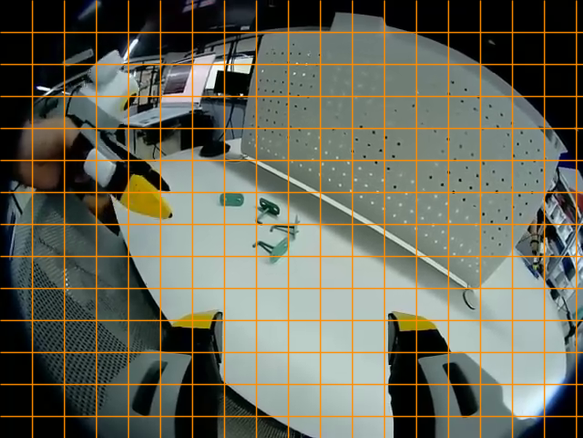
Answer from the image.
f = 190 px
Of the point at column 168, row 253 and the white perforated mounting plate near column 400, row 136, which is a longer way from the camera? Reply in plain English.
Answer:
In terms of distance to the camera, between the point at column 168, row 253 and the white perforated mounting plate near column 400, row 136 the larger belongs to the white perforated mounting plate near column 400, row 136.
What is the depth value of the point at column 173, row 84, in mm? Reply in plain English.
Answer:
The point at column 173, row 84 appears at a camera distance of 531 millimetres.
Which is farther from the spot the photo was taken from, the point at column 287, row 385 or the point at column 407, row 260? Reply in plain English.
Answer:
Depth comparison of the point at column 287, row 385 and the point at column 407, row 260: the farther is the point at column 407, row 260.
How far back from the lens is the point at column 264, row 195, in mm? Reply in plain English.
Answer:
The range from the camera to the point at column 264, row 195 is 390 millimetres.
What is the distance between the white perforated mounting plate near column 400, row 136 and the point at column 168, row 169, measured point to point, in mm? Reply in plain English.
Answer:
The distance of the white perforated mounting plate near column 400, row 136 from the point at column 168, row 169 is about 531 millimetres.
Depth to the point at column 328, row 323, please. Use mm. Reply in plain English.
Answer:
Seen from the camera, the point at column 328, row 323 lies at a depth of 206 millimetres.
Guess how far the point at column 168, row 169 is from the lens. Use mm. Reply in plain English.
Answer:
The camera sees the point at column 168, row 169 at a depth of 394 millimetres.
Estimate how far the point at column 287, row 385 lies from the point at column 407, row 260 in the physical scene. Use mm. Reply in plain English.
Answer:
A string stretched from the point at column 407, row 260 to the point at column 287, row 385 would measure 299 millimetres.
